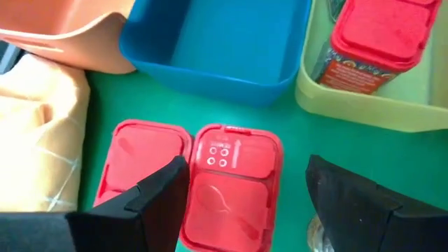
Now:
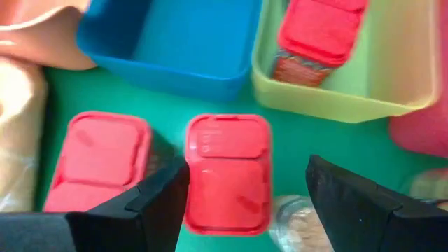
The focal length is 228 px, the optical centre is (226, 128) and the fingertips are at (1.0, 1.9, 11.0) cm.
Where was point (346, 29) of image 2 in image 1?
[416, 28]
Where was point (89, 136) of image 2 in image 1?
[132, 144]
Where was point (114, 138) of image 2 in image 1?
[155, 147]
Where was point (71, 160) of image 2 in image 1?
[114, 167]
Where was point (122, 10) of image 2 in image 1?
[162, 14]
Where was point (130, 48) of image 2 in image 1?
[169, 52]
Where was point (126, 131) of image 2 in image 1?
[167, 140]
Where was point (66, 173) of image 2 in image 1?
[110, 182]
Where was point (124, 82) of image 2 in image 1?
[162, 87]
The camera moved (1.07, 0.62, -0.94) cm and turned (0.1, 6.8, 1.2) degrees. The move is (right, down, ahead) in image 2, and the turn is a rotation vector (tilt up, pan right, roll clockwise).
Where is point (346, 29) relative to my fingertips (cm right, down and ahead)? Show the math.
Same point in image 1: (416, 28)
Lens distortion: small
Corrected for the turn = (416, 28) rotated by (-0.1, -6.8, -1.2) degrees = (372, 33)
Parallax in x = 372 − 346 = 26 px
Pixels from centre = 372 − 226 = 146 px
Depth = (focal length × move right − pixels from centre × move ahead) ÷ parallax = (228 × 1.07 − 146 × (-0.94)) ÷ 26 = (243.96 − (-137.24)) ÷ 26 = 381.2 ÷ 26 = 14.7 cm
Right of the camera = (x − centre x) × depth ÷ focal length = (346 − 226) × 14.7 ÷ 228 = 7.7 cm
Down from the camera = (y − centre y) × depth ÷ focal length = (29 − 128) × 14.7 ÷ 228 = -6.4 cm
Offset = (right, down, depth) − fingertips = (7.7, -6.4, 14.7) − (1.0, 1.9, 11.0) = (6.7, -8.3, 3.7) cm
Between the fingers? no
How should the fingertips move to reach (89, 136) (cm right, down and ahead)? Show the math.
Same point in image 1: (132, 144)
Lens distortion: small
Corrected for the turn = (132, 144) rotated by (-0.1, -6.8, -1.2) degrees = (99, 148)
Parallax in y = 148 − 136 = 12 px
Pixels from centre = 148 − 128 = 20 px
Depth = (focal length × move down − pixels from centre × move ahead) ÷ parallax = (228 × 0.62 − 20 × (-0.94)) ÷ 12 = (141.36 − (-18.8)) ÷ 12 = 160.16 ÷ 12 = 13.3 cm
Right of the camera = (x − centre x) × depth ÷ focal length = (89 − 226) × 13.3 ÷ 228 = -8.0 cm
Down from the camera = (y − centre y) × depth ÷ focal length = (136 − 128) × 13.3 ÷ 228 = 0.5 cm
Offset = (right, down, depth) − fingertips = (-8.0, 0.5, 13.3) − (1.0, 1.9, 11.0) = (-9.0, -1.4, 2.3) cm
Between the fingers? no
